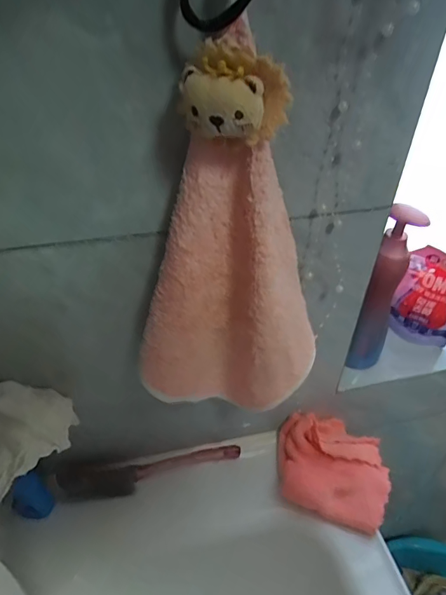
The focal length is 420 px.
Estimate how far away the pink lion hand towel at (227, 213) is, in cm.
35.1
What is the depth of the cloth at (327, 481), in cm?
56.2
